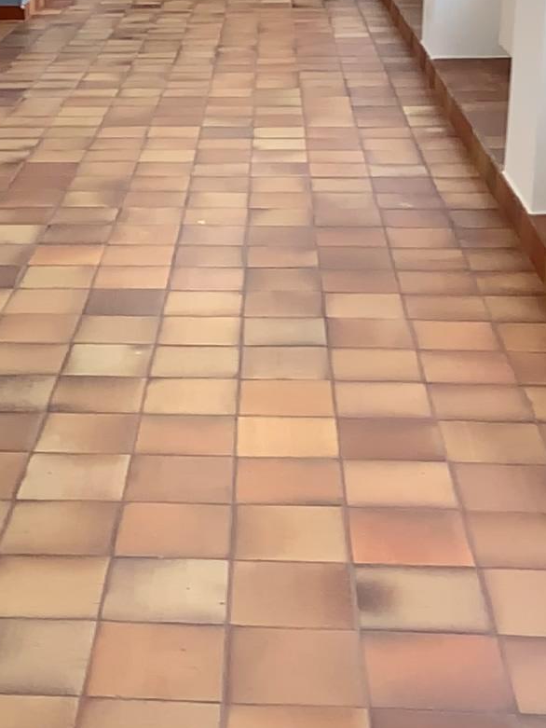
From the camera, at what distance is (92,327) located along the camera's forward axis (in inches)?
173

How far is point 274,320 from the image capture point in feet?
14.6

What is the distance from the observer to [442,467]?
3541 millimetres

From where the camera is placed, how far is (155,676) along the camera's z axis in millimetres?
2695

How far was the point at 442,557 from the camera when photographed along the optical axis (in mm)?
3134

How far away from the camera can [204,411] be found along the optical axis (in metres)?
3.83

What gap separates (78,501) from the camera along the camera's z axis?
3.33 metres
